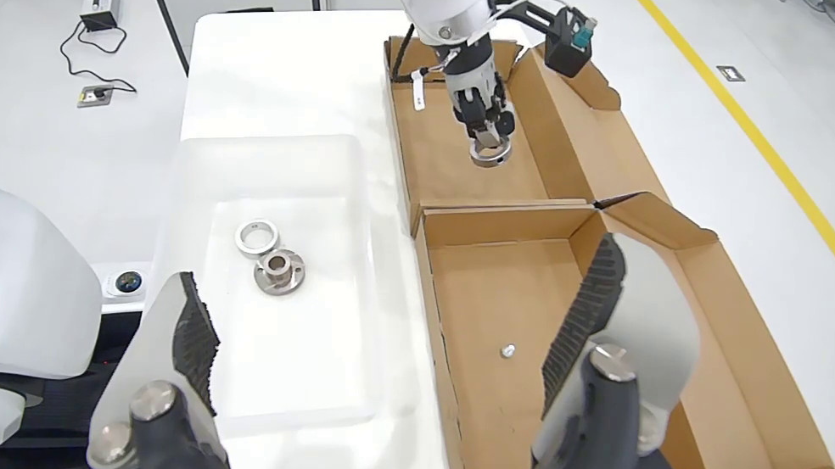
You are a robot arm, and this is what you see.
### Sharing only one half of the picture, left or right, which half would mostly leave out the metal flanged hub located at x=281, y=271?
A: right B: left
A

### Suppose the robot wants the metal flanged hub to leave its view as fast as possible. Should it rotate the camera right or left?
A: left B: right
B

